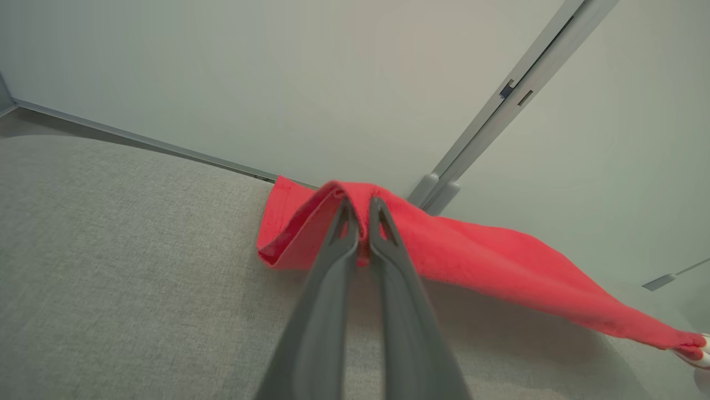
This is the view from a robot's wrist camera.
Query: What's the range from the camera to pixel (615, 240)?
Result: Estimated at 79.1 cm.
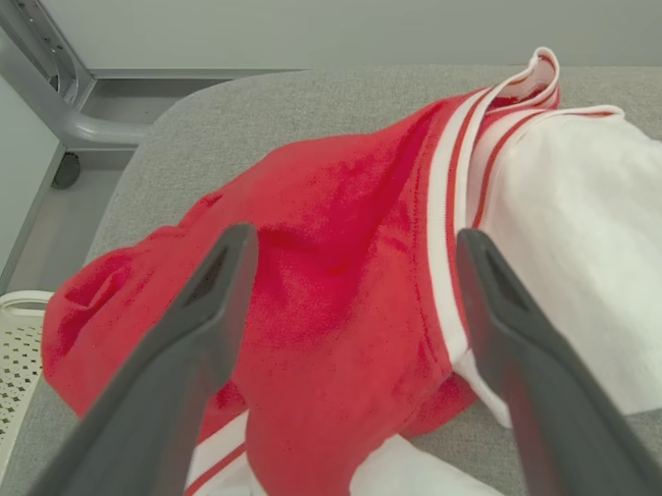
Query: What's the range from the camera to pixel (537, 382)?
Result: Estimated at 7.1 cm.
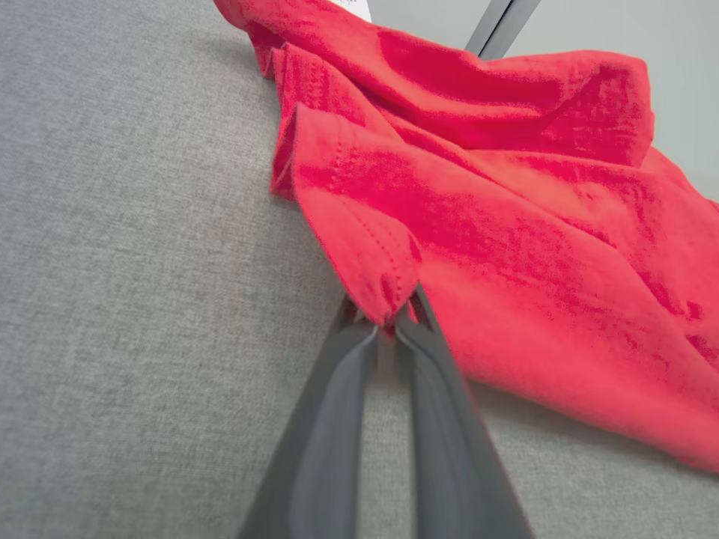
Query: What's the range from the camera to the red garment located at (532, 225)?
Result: Estimated at 15.4 cm.
